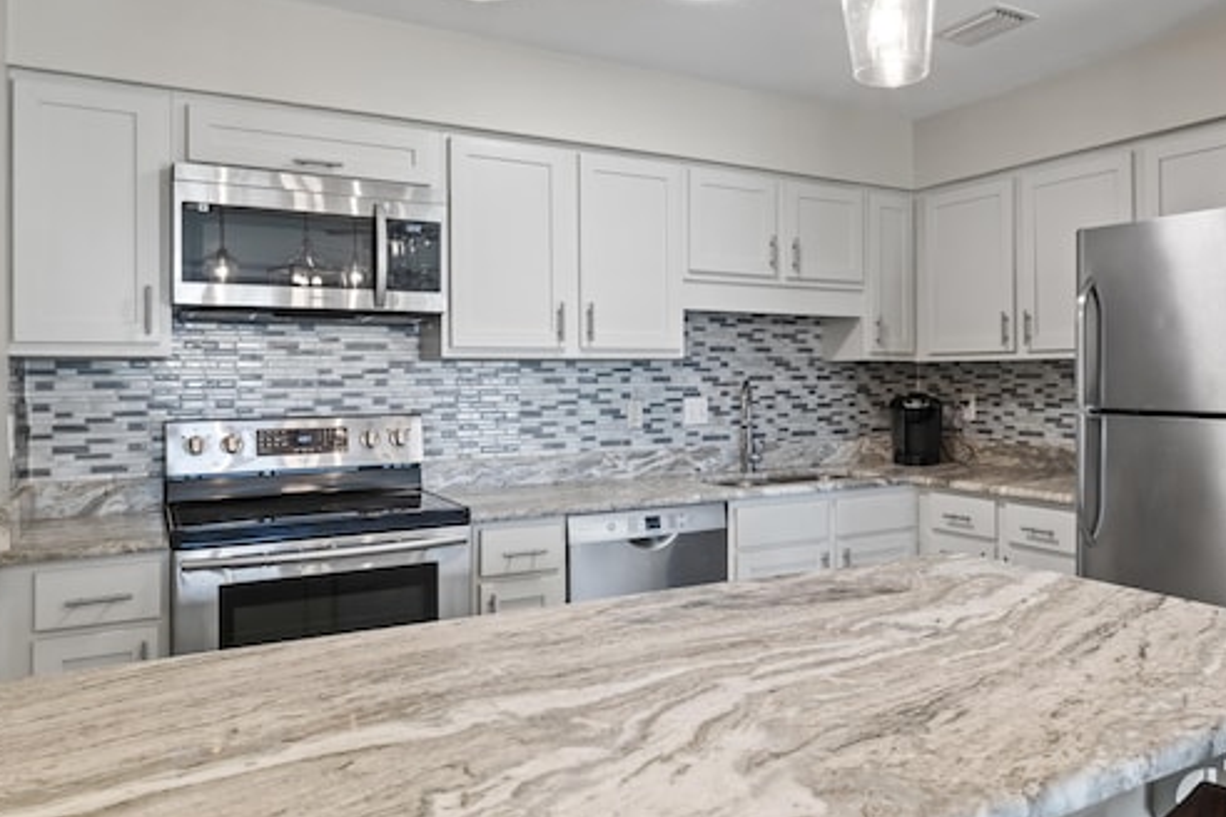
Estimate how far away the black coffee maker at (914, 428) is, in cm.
407.8
